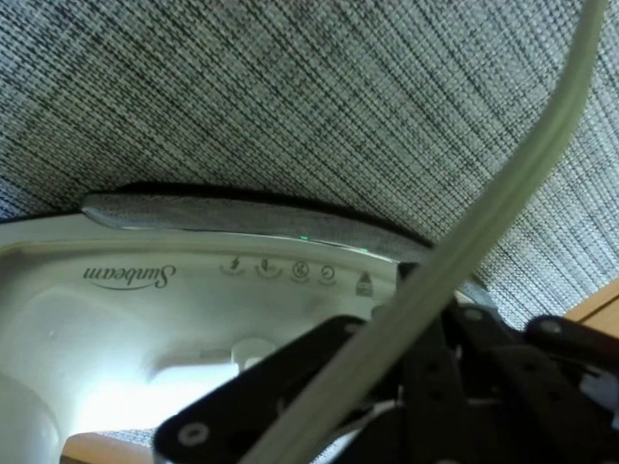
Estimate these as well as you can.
Prompt: Need to know the nearer one: the point at (241,408) or the point at (444,67). Return JSON.
Response: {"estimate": "point at (241,408)"}

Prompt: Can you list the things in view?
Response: Iron, pale cord, grey woven fabric, black gripper parts, wooden-looking edges

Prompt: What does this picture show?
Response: A close-up from a gripper's camera shows a pale Sunbeam iron lying on woven grey fabric, with a pale cord and black gripper parts in front.

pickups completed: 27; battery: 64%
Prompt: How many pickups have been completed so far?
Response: 27 pickups have been completed.

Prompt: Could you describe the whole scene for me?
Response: A pale, glossy iron with a grey edge rests on a grey woven fabric surface, its brand lettering appearing upside down. A pale cord runs diagonally across the view, and black mechanical parts of the gripper reach in from the bottom right. Light brown, wood-like patches show at the lower left and right edges.

